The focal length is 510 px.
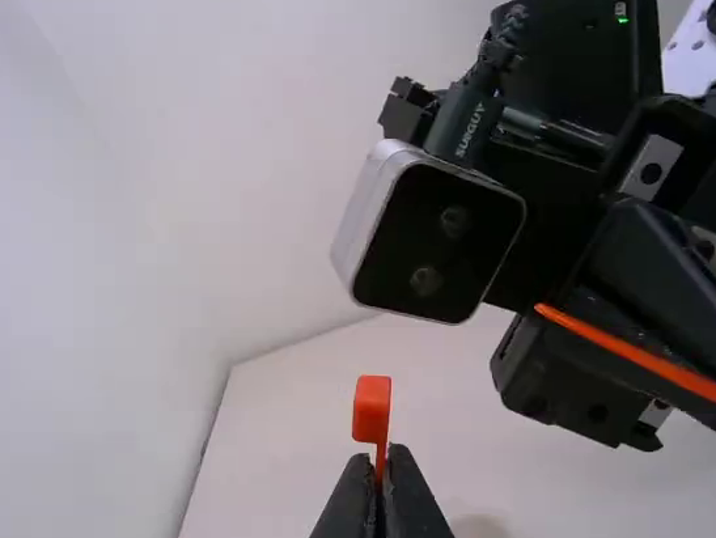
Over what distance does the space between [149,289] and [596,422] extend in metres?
0.820

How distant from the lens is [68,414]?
0.581 m

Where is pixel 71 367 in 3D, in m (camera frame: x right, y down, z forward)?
(-0.343, 0.118, 0.617)

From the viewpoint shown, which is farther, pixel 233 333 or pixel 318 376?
pixel 233 333

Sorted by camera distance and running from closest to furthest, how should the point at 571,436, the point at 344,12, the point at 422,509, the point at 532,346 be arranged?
the point at 422,509, the point at 532,346, the point at 571,436, the point at 344,12

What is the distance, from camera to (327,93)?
862mm

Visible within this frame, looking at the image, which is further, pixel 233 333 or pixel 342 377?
pixel 233 333

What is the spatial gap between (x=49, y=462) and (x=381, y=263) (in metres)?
0.550

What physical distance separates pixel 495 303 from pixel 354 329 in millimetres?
839

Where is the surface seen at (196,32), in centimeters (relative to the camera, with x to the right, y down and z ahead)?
(-25.2, -37.1, 82.1)

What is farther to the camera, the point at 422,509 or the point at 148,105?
the point at 148,105

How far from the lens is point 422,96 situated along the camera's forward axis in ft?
0.492

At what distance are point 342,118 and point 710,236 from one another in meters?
0.799

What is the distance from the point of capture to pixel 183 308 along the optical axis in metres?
0.950

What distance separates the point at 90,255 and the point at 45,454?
308 mm

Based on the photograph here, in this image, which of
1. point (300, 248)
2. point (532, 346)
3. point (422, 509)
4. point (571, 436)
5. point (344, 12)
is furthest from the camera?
point (300, 248)

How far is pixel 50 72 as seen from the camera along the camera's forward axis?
2.737 feet

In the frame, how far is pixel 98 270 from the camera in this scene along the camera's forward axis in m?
0.748

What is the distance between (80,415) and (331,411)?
33.7 centimetres

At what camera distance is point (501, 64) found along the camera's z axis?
12.9cm

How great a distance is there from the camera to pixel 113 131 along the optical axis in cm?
87.0

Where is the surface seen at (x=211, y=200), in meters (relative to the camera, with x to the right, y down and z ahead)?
(-0.259, -0.120, 0.919)

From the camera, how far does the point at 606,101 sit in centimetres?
20.7
